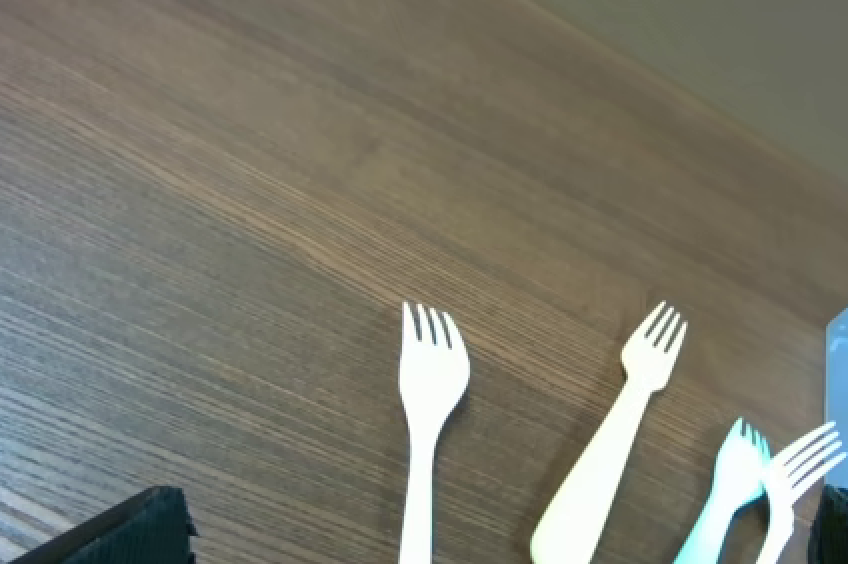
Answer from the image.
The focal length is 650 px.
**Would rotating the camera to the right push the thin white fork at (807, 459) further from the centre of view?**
No.

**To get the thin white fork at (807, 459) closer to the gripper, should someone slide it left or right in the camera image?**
Left.

